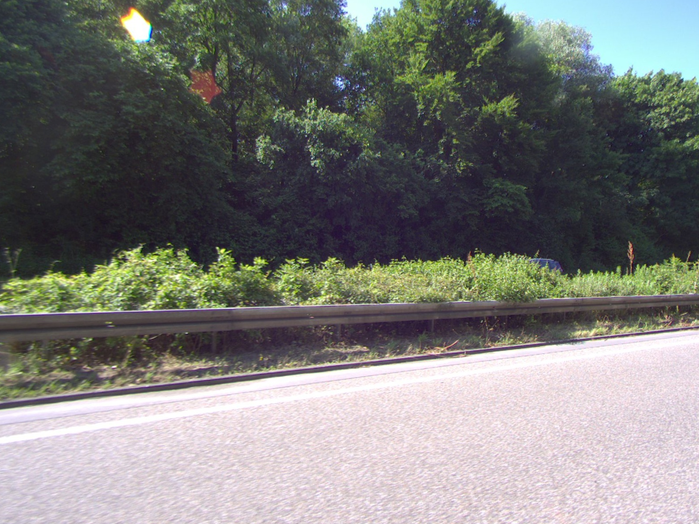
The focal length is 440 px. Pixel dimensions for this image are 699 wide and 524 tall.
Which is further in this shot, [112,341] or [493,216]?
[493,216]

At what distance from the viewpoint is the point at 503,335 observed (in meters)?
8.34

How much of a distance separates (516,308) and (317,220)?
17.2 m

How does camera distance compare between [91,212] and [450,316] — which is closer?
[450,316]

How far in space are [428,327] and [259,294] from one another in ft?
10.7

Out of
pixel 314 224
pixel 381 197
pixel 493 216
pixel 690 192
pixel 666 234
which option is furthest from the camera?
pixel 666 234

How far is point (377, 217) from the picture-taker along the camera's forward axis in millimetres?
28146

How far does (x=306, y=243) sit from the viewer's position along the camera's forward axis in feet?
88.9

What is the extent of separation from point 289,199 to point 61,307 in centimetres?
1883

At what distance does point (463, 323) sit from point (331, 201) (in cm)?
1539

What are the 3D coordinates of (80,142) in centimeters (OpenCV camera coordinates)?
(-1032, -440, 1708)

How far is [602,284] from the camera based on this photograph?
432 inches

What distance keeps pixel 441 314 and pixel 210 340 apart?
407 cm

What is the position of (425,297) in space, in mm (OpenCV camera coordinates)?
(1353, 616, 7749)

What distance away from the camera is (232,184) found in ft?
82.4

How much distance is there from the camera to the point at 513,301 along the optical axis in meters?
8.98

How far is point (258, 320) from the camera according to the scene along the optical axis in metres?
6.34

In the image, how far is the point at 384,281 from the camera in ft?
26.8

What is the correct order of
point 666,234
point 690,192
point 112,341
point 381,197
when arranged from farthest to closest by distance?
point 666,234 > point 690,192 > point 381,197 > point 112,341

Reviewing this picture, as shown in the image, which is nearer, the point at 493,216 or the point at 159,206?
the point at 159,206

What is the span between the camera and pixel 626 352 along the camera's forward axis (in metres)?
7.48

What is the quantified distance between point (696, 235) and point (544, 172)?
2497 cm

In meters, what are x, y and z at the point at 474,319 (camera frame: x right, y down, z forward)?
(2.76, 1.22, 9.58)
